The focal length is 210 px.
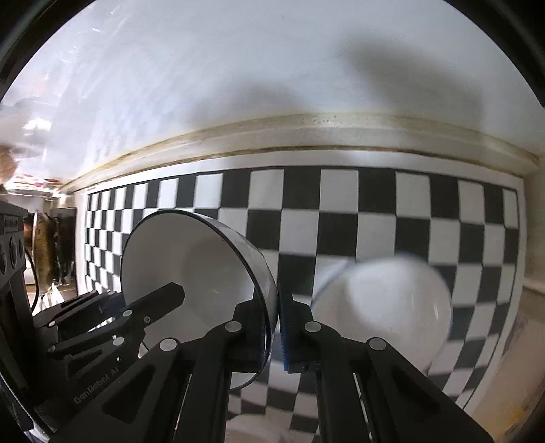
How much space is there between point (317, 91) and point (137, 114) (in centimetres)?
20.5

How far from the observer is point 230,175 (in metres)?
0.250

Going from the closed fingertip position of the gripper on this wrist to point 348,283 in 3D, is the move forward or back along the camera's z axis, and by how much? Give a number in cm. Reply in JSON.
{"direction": "forward", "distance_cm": 7.8}

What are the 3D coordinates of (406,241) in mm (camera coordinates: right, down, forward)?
(141, 12, 187)

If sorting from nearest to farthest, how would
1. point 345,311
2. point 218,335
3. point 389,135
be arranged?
point 218,335
point 389,135
point 345,311

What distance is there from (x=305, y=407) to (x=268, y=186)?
0.995ft

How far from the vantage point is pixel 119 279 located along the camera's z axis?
0.340 m

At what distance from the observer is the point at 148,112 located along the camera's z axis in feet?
0.610

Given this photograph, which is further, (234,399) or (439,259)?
(234,399)

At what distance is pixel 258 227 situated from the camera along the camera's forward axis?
0.238 metres

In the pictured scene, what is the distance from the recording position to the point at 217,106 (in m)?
0.180

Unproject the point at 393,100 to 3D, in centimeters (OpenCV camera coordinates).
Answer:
(10.6, -11.2, 13.4)

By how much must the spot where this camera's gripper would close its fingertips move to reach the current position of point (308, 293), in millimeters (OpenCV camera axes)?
(39, 32, 90)

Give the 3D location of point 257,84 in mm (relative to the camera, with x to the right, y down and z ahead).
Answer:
(-12, -125, 149)

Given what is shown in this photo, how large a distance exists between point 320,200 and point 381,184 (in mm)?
69

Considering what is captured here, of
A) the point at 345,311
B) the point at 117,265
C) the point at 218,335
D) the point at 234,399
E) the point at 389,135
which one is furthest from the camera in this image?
the point at 117,265

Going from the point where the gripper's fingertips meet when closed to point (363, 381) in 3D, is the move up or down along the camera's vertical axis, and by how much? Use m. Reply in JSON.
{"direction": "down", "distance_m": 0.019}

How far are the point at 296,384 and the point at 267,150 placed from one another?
299mm

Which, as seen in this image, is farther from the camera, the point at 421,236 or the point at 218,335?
the point at 421,236

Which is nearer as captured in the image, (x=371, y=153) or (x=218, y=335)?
(x=218, y=335)

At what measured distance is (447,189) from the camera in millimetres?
170

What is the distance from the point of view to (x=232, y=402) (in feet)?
0.828

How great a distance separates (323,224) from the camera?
21.6 cm

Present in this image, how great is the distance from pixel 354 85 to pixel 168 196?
0.276m

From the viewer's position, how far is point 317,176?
0.714 ft

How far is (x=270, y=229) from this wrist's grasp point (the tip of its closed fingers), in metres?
0.112

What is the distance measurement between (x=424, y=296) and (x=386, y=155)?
0.160 metres
